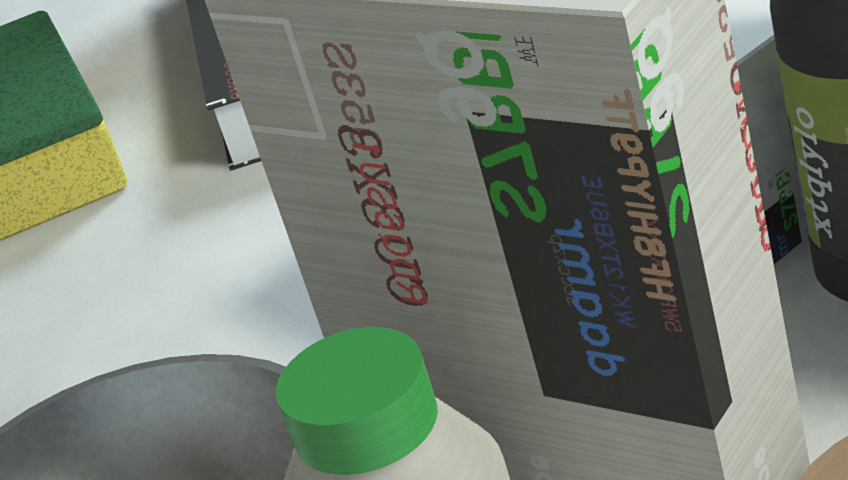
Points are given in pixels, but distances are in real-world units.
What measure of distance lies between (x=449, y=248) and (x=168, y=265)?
0.769ft

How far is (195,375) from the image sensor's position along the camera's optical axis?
0.502m

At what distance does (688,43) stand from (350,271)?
0.339 ft

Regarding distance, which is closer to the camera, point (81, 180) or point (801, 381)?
point (801, 381)

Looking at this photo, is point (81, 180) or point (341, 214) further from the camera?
point (81, 180)

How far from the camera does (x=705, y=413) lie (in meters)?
0.393

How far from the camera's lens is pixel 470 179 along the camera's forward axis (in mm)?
388

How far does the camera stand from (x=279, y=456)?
495 mm

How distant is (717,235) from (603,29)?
60mm

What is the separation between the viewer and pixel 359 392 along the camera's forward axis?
370 millimetres

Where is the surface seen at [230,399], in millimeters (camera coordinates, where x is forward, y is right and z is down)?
(502, -51, 42)

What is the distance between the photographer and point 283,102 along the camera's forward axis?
1.330 feet

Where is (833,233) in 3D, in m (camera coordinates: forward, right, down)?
(0.507, 0.109, -0.002)

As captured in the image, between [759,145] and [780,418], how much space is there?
11.7 cm

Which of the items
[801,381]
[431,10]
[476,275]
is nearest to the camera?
[431,10]

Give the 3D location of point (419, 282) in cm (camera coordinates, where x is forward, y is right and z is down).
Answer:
(41.7, -0.1, 0.9)

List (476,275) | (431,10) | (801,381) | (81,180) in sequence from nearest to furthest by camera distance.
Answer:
1. (431,10)
2. (476,275)
3. (801,381)
4. (81,180)

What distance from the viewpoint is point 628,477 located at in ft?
1.375

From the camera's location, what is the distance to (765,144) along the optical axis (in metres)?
0.521

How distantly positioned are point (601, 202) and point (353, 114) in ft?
0.190

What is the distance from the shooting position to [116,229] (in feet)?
2.130

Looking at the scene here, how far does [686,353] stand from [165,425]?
176mm
